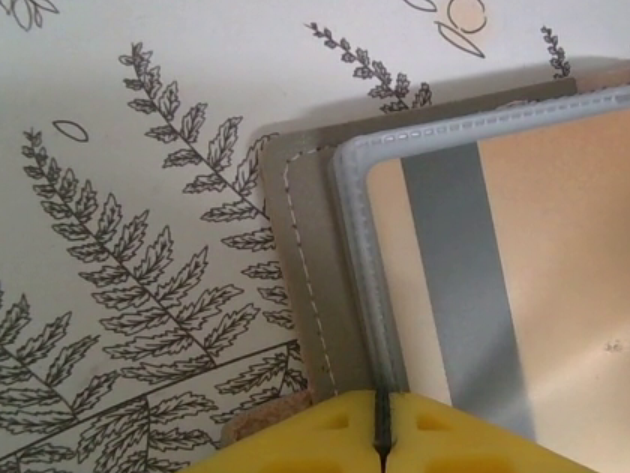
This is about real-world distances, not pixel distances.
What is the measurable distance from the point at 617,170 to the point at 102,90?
3.37 inches

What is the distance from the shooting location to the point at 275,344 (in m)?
0.097

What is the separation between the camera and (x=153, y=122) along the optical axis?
92 mm

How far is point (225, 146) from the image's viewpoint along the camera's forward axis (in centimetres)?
9.4

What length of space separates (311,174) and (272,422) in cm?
4.1

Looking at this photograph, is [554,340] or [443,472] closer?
[443,472]

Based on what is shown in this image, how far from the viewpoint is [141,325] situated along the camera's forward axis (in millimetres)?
94

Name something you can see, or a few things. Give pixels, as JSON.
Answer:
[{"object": "clear sleeve", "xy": [369, 170]}]

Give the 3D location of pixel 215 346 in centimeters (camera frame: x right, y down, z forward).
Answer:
(-1.6, 1.7, 9.6)

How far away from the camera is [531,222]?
95 mm

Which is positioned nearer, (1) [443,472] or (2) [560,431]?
(1) [443,472]

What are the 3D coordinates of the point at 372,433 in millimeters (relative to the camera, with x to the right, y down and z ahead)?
(8, 26, 77)

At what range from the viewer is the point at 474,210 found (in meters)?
0.093

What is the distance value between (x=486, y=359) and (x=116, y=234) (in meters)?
0.062

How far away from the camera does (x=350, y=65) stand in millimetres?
97

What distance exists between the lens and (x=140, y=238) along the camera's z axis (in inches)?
3.65

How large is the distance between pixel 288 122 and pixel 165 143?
1.9 centimetres
